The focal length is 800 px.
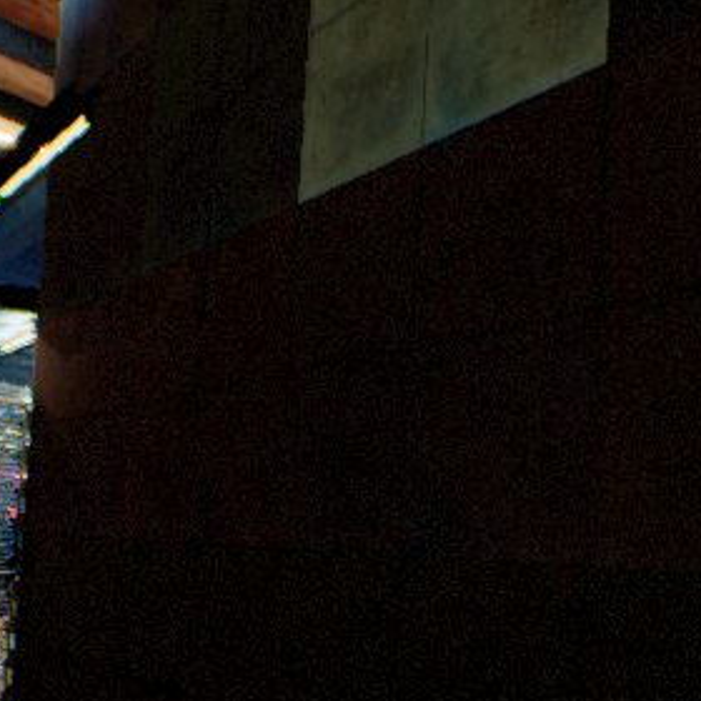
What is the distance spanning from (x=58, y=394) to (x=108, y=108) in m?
3.73

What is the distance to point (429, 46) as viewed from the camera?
6557 mm

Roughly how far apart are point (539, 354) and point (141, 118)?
6.94m

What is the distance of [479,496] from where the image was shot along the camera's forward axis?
5.21 metres

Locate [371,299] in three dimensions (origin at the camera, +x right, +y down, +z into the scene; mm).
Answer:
(164, -344, 6455)

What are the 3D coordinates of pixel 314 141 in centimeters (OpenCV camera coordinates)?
(-32, -172, 747)

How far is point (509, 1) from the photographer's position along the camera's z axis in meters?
6.02

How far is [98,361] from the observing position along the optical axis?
1018 centimetres

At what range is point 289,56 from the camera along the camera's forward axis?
317 inches

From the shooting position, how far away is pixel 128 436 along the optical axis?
30.2 feet

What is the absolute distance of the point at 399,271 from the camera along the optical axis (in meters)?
6.28

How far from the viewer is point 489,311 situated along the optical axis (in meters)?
5.52

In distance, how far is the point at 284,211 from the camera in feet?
25.0

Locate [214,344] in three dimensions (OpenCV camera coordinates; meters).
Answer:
(-1.36, 0.00, 8.14)

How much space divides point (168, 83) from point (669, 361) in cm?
729

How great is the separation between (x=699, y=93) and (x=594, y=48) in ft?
2.83
